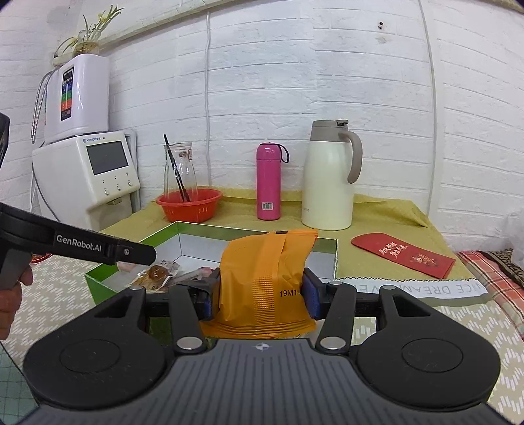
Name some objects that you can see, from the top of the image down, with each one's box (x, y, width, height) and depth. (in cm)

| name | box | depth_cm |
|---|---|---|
| white thermal jug | [302, 120, 61, 110] | 53.0 |
| white water dispenser | [32, 131, 108, 100] | 57.5 |
| glass pitcher | [164, 142, 34, 61] | 62.5 |
| pink bottle | [256, 143, 33, 77] | 60.4 |
| red plastic basket | [156, 188, 66, 35] | 60.4 |
| green and white box | [85, 222, 253, 82] | 42.0 |
| red envelope | [351, 233, 105, 46] | 36.4 |

